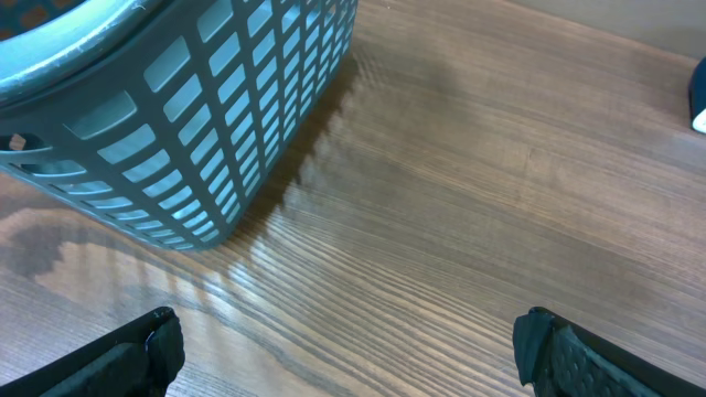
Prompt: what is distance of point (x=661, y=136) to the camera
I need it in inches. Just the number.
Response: 18.5

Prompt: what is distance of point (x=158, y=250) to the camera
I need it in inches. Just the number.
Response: 14.2

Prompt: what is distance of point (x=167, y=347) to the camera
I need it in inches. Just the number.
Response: 3.5

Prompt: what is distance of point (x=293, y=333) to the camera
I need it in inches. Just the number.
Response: 13.2

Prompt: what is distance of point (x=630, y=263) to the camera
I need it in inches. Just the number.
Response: 15.2

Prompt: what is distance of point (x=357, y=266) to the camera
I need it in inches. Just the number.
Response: 14.4

